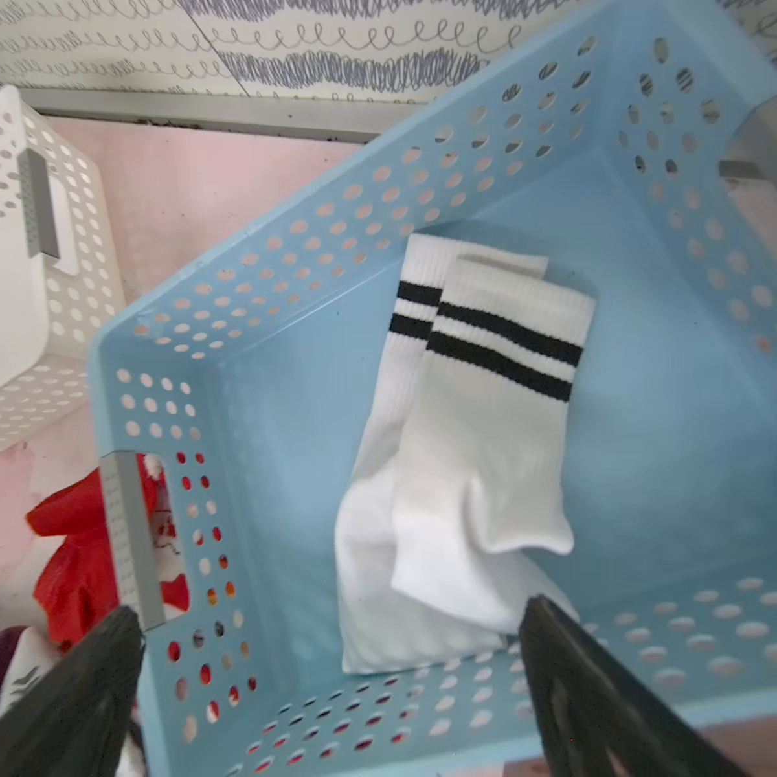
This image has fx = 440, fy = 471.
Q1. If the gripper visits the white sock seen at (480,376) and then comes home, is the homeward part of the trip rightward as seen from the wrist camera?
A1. No.

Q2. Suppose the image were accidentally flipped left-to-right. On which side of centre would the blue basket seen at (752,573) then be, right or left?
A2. Left.

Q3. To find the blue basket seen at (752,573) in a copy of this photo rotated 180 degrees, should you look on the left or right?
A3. Left.

